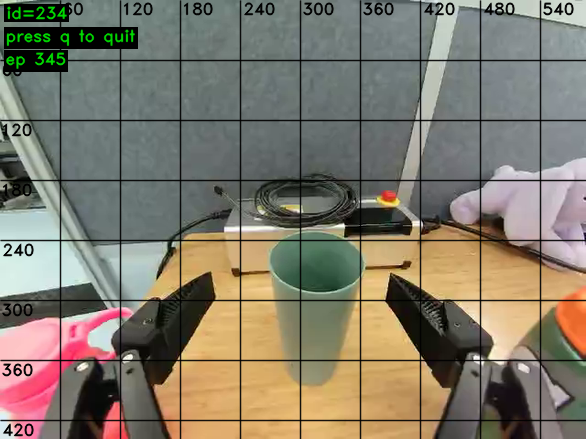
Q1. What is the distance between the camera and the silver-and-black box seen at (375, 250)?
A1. 15.6 inches

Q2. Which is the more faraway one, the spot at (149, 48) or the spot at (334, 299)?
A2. The spot at (149, 48)

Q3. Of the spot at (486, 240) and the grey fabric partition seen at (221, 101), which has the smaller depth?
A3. The grey fabric partition seen at (221, 101)

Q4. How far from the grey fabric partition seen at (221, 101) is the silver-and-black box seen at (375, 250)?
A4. 16.4 inches

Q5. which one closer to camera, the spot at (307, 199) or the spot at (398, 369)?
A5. The spot at (398, 369)

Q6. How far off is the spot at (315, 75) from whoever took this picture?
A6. 16.8 inches

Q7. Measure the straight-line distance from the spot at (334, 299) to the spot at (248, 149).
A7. 16.5 inches

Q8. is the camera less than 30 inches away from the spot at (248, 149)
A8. Yes

